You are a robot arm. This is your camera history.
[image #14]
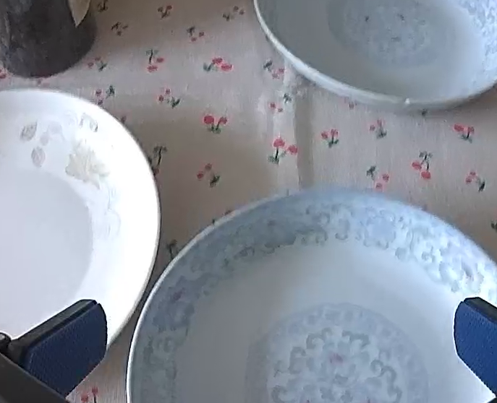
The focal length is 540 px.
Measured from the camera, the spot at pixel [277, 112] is 0.299 m away.
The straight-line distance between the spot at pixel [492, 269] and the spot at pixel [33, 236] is 0.221 m.
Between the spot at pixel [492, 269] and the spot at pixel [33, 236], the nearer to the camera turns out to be the spot at pixel [492, 269].
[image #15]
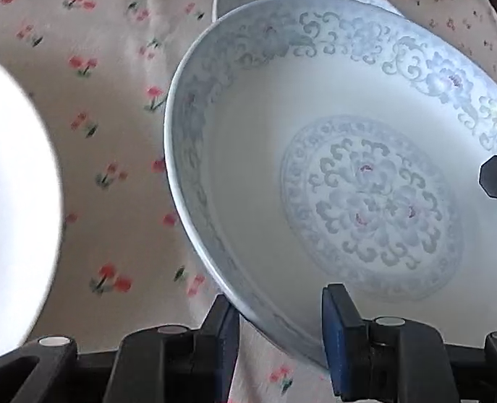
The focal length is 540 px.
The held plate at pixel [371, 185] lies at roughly 0.200 m from the camera.
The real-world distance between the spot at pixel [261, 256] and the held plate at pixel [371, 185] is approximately 0.058 m.
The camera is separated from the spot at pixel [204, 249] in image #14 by 0.232 m.
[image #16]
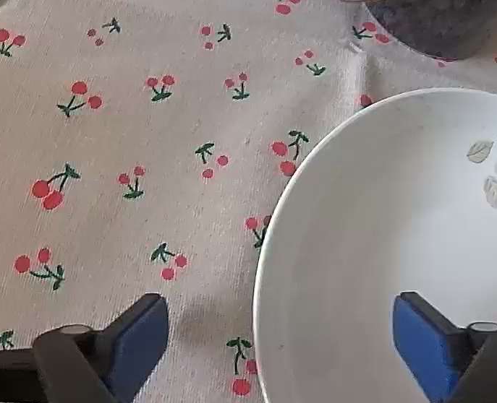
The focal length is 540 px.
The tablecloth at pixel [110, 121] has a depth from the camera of 0.187 m.
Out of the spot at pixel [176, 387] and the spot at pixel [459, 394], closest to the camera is the spot at pixel [459, 394].
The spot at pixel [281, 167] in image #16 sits 0.191 m from the camera.
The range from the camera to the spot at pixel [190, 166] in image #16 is 0.186 m.
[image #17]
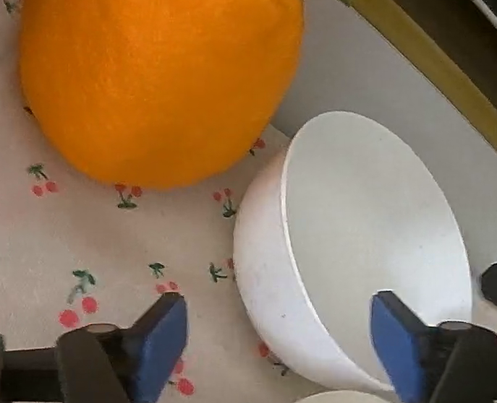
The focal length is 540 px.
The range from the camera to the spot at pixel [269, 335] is 0.177 m.
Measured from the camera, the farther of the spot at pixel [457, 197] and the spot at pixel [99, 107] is the spot at pixel [457, 197].
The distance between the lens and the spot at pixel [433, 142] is 0.262 m.
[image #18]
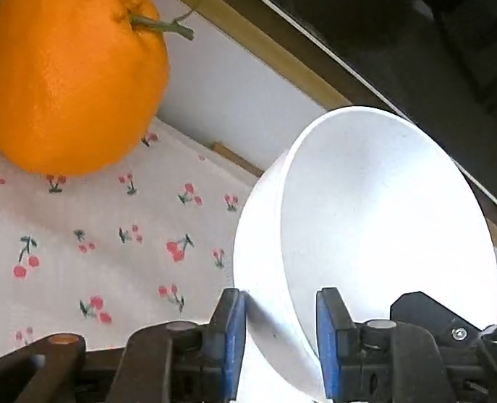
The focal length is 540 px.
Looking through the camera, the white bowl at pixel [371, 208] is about 0.200 m away.
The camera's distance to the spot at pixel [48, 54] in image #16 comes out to 0.192 m.
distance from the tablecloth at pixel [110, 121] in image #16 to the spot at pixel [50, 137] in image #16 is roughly 0.022 m
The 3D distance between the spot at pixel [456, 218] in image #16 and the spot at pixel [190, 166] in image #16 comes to 0.100 m.
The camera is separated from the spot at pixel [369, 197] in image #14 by 0.242 m.
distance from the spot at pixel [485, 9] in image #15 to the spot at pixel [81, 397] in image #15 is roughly 0.537 m
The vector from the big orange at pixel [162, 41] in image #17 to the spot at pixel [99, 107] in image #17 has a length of 0.027 m.
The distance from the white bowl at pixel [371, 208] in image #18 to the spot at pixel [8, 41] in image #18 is 0.159 m.
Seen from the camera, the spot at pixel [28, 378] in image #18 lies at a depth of 0.086 m.
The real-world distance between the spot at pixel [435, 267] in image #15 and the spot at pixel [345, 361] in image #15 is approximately 0.100 m.
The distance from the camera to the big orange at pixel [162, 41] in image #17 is 0.132 m.
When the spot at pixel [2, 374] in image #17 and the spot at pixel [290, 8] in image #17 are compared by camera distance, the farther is the spot at pixel [290, 8] in image #17.
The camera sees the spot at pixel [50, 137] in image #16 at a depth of 0.181 m.
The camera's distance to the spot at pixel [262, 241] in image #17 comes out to 0.170 m.
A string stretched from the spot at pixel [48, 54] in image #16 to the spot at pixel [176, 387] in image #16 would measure 0.130 m.
